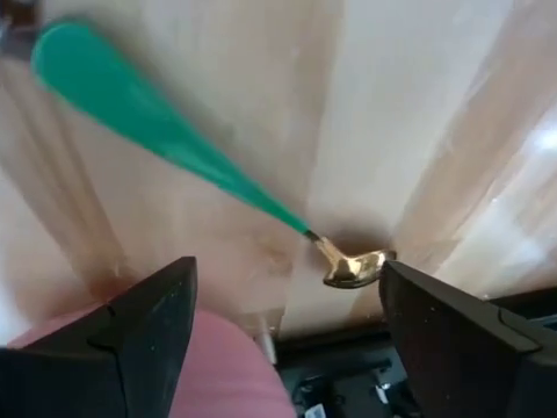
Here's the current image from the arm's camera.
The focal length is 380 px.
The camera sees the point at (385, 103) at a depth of 11.2 cm.
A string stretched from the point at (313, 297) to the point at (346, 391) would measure 7.0 cm.
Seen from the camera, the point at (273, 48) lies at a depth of 8.9 cm.
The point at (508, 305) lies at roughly 29.2 cm from the camera.
